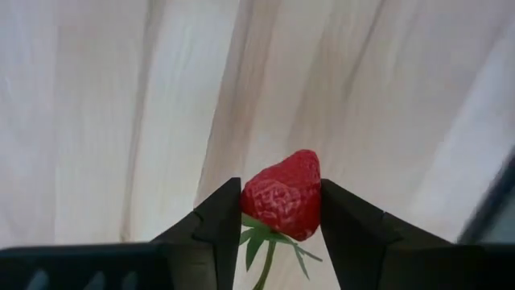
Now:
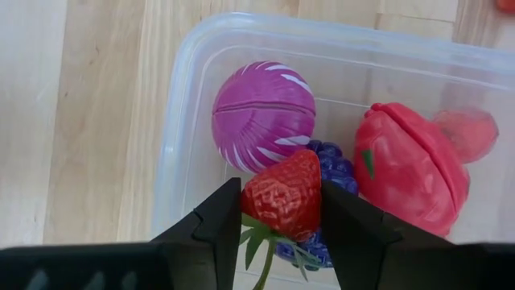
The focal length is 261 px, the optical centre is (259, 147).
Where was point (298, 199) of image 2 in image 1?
moved
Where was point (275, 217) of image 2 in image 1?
moved
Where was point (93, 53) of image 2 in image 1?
out of view
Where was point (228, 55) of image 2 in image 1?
out of view
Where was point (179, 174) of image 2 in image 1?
out of view
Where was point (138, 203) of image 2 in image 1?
out of view
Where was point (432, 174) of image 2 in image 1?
out of view
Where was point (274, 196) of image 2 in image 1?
moved
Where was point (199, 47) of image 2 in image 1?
out of view
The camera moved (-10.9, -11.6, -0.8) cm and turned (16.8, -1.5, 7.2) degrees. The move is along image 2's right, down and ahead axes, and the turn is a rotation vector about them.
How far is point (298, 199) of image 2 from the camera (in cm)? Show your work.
Match in image 1: it moved, so can't triangulate
Estimated depth ~ 8.9 cm
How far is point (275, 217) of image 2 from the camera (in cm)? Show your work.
Match in image 1: it moved, so can't triangulate
Estimated depth ~ 8.7 cm
